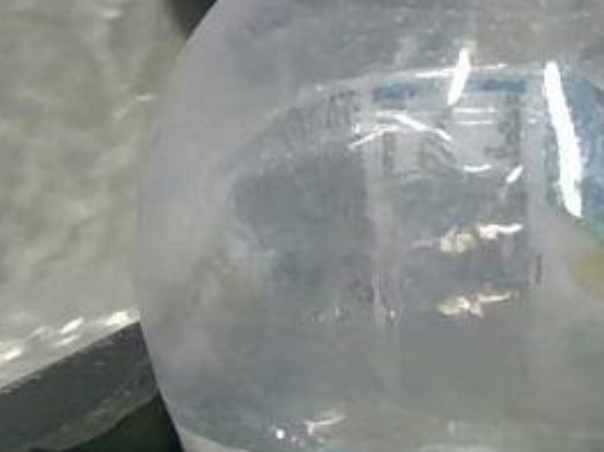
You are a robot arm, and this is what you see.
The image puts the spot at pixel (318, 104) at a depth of 7.8 centimeters.
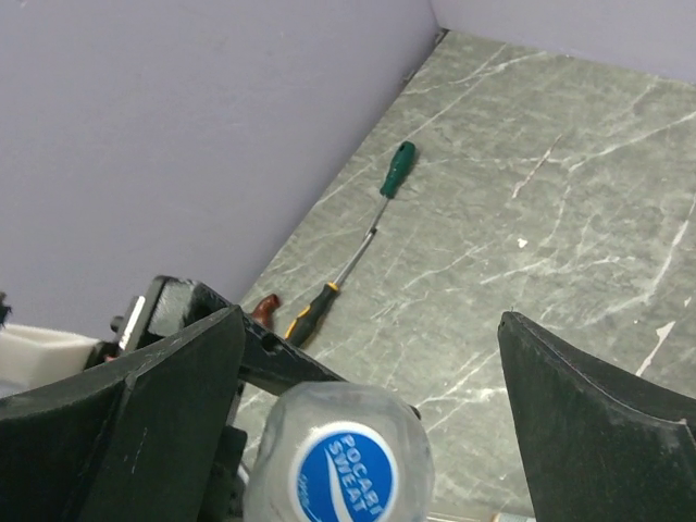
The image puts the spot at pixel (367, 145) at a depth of 75.1 centimeters.
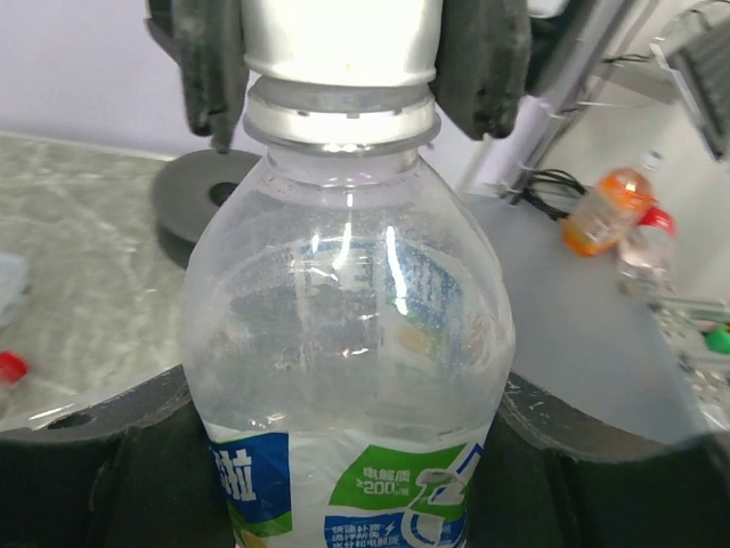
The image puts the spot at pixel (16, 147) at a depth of 73.9 centimeters.
